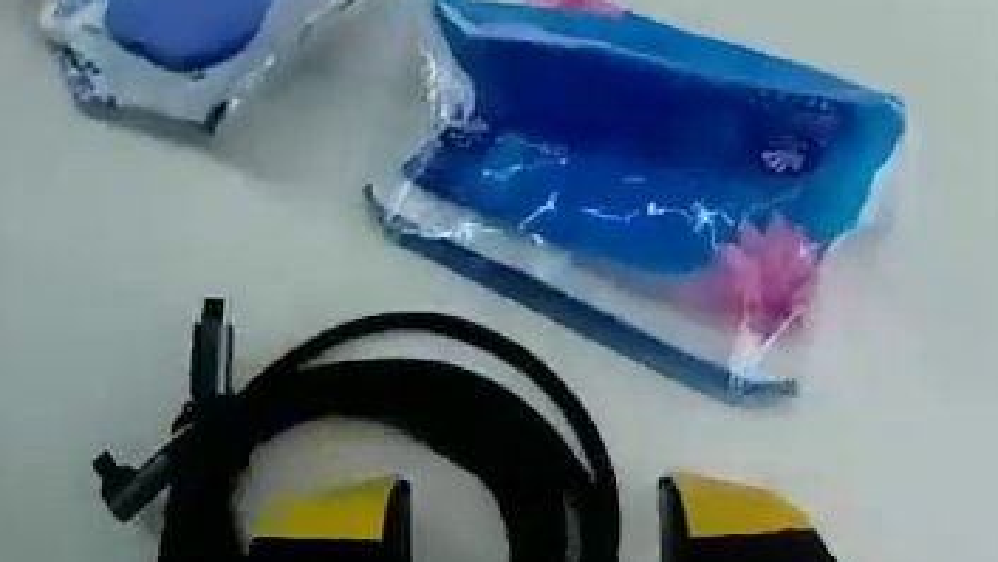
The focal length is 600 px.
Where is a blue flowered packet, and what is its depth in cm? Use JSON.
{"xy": [643, 176], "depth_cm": 15.4}
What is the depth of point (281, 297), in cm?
15.7
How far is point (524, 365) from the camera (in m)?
0.142
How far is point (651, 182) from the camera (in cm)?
15.3
